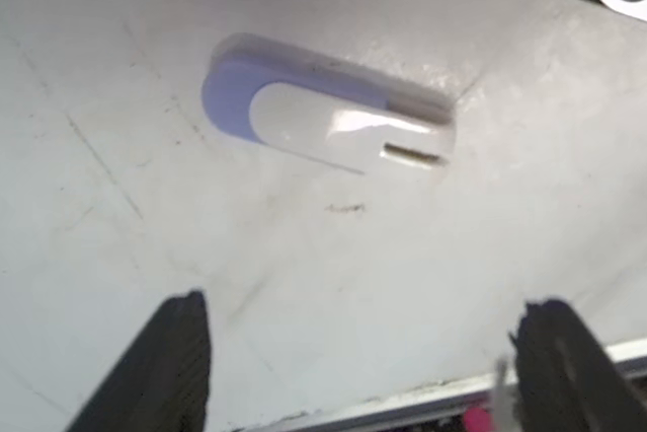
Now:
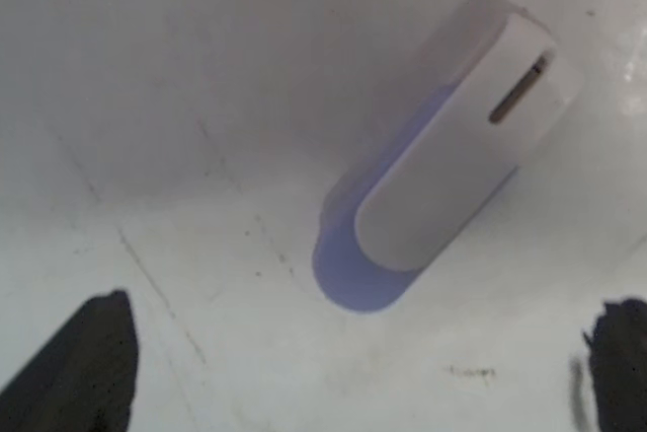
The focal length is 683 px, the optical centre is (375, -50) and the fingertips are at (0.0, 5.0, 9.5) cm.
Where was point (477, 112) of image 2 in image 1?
[337, 0]
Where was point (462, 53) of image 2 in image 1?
out of view
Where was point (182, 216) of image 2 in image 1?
[115, 99]
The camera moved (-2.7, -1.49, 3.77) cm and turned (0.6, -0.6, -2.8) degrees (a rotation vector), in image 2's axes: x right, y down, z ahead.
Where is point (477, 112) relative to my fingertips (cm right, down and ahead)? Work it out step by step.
Same point in image 1: (337, 0)
Lens distortion: small
Corrected for the turn = (337, 0) rotated by (-0.6, 0.6, 2.8) degrees = (342, 5)
Parallax in x = 342 − 477 = -135 px
Pixels from centre = 342 − 375 = -33 px
Depth = (focal length × move right − pixels from centre × move ahead) ÷ parallax = (683 × (-2.7) − (-33) × 3.77) ÷ (-135) = (-1844.1 − (-124.41)) ÷ (-135) = -1719.69 ÷ (-135) = 12.7 cm
Right of the camera ≈ 1.9 cm
Down from the camera ≈ 2.8 cm
From the fingertips = (right, down, depth) − fingertips = (1.9, 2.8, 12.7) − (0.0, 5.0, 9.5) = (1.9, -2.2, 3.2) cm
Between the fingers? no
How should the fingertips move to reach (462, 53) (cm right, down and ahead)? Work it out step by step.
Same point in image 1: out of view, so can't triangulate
Estimated depth ≈ 12.0 cm
Right of the camera = (x − centre x) × depth ÷ focal length = (462 − 375) × 12.0 ÷ 683 = 1.5 cm
Down from the camera = (y − centre y) × depth ÷ focal length = (53 − (-50)) × 12.0 ÷ 683 = 1.8 cm
From the fingertips = (right, down, depth) − fingertips = (1.5, 1.8, 12.0) − (0.0, 5.0, 9.5) = (1.5, -3.2, 2.5) cm
Between the fingers? no
